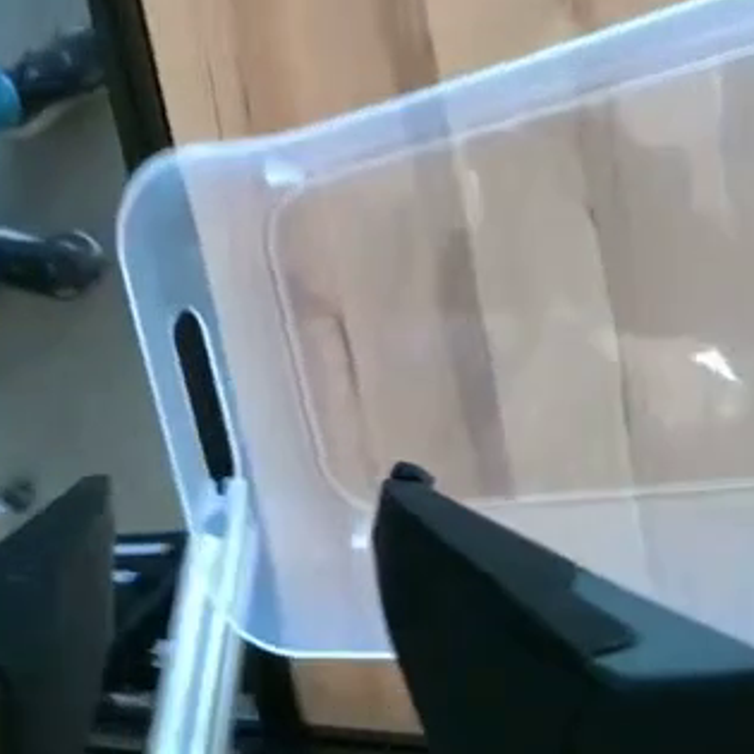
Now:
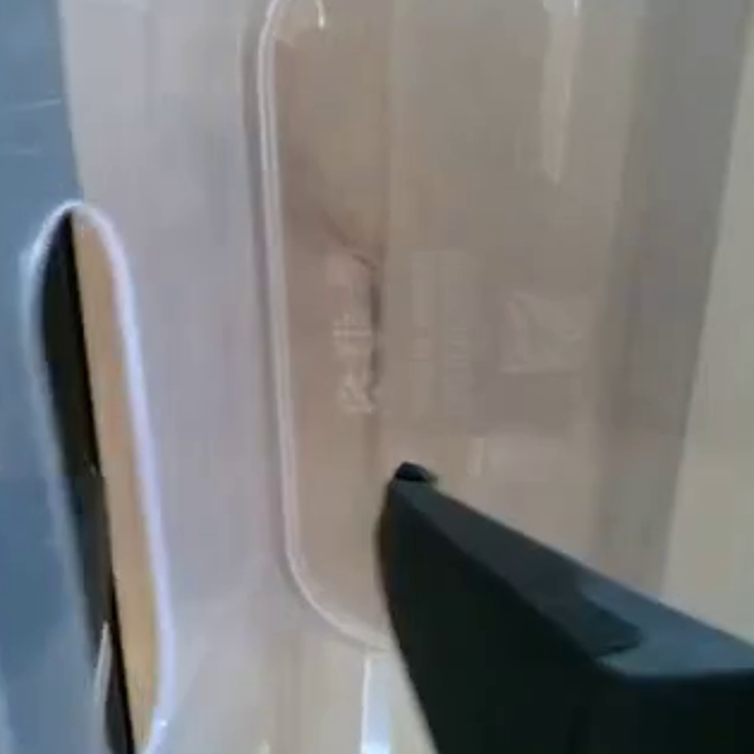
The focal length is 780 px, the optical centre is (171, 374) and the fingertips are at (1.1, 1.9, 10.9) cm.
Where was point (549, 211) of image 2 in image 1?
[422, 299]
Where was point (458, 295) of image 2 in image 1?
[386, 331]
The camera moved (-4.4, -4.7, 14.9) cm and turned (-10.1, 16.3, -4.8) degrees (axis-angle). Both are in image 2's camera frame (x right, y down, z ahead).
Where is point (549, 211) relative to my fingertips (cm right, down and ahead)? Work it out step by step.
In image 1: (422, 299)
Lens distortion: small
Without the rotation = (422, 299) rotated by (10.1, -16.3, 4.8) degrees = (207, 175)
Shift in x = 207 - 549 = -342 px
Pixels from centre = 207 - 171 = 36 px
Depth = (focal length × move right - pixels from centre × move ahead) / shift = (780 × (-4.4) - 36 × 14.9) / (-342) = (-3432 - 536.4) / (-342) = -3968.4 / (-342) = 11.6 cm
Right of the camera = (x - centre x) × depth / focal length = (549 - 171) × 11.6 / 780 = 5.6 cm
Down from the camera = (y - centre y) × depth / focal length = (211 - 374) × 11.6 / 780 = -2.4 cm
From the fingertips = (right, down, depth) - fingertips = (5.6, -2.4, 11.6) - (1.1, 1.9, 10.9) = (4.5, -4.3, 0.7) cm
Between the fingers? no
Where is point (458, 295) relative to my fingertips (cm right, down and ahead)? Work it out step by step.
In image 1: (386, 331)
Lens distortion: small
Without the rotation = (386, 331) rotated by (10.1, -16.3, 4.8) degrees = (169, 203)
Shift in x = 169 - 458 = -289 px
Pixels from centre = 169 - 171 = -2 px
Depth = (focal length × move right - pixels from centre × move ahead) / shift = (780 × (-4.4) - (-2) × 14.9) / (-289) = (-3432 - (-29.8)) / (-289) = -3402.2 / (-289) = 11.8 cm
Right of the camera = (x - centre x) × depth / focal length = (458 - 171) × 11.8 / 780 = 4.3 cm
Down from the camera = (y - centre y) × depth / focal length = (295 - 374) × 11.8 / 780 = -1.2 cm
From the fingertips = (right, down, depth) - fingertips = (4.3, -1.2, 11.8) - (1.1, 1.9, 10.9) = (3.2, -3.1, 0.9) cm
Between the fingers? no
